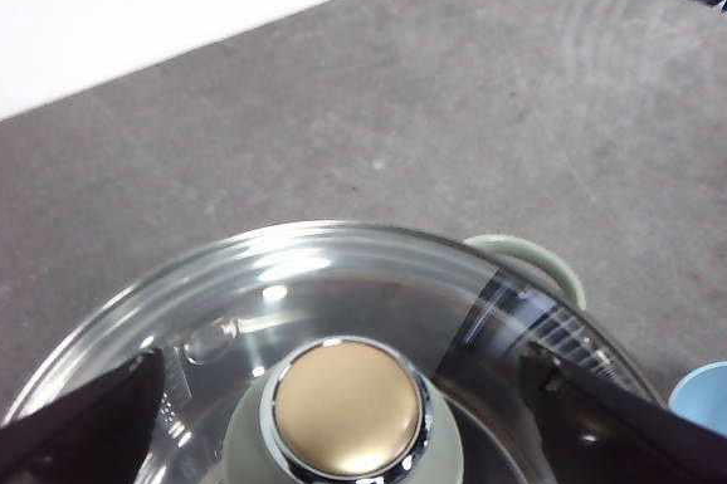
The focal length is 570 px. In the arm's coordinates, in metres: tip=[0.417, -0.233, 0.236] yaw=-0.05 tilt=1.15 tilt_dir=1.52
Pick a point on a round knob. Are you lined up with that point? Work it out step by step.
Round knob: pixel (345, 415)
Spot straight below the gripper: (344, 424)
Error right in the picture ≈ 0.000 m
Error up in the picture ≈ 0.003 m
Picture right, in the arm's axes = (cos(yaw), sin(yaw)) = (cos(-0.05), sin(-0.05)) = (0.999, -0.050)
Picture up, in the arm's axes = (-sin(yaw), cos(yaw)) = (0.050, 0.999)
Move = error right · picture right + error up · picture up = 0.000 · (0.999, -0.050) + 0.003 · (0.050, 0.999) = (0.000, 0.003) m
Goal = tip + move = (0.417, -0.233) + (0.000, 0.003) = (0.417, -0.230) m
Length of the move = √(0.000² + 0.003²) = 0.003 m
Lined up (within 0.02 m)? 0.003 < 0.02, so yes
